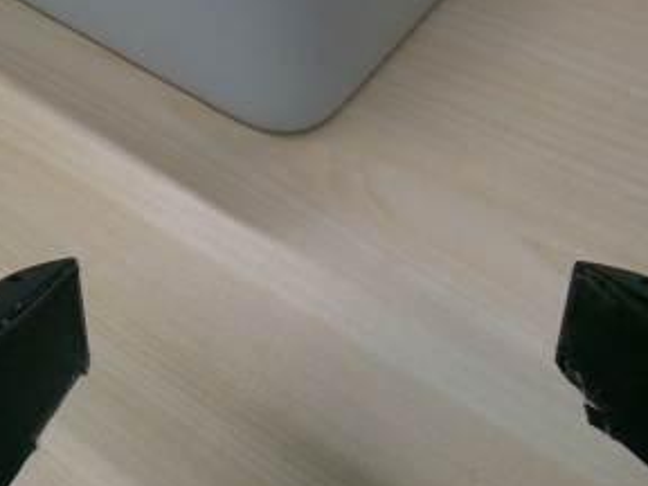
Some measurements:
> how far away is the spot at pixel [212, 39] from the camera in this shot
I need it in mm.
175 mm.
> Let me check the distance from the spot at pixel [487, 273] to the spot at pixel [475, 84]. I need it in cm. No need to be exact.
10 cm.
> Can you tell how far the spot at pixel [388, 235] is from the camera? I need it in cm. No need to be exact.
19 cm.
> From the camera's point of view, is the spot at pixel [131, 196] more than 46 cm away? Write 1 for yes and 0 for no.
0
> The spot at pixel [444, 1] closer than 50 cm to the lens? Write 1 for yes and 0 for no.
1
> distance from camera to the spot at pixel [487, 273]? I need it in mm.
185 mm.
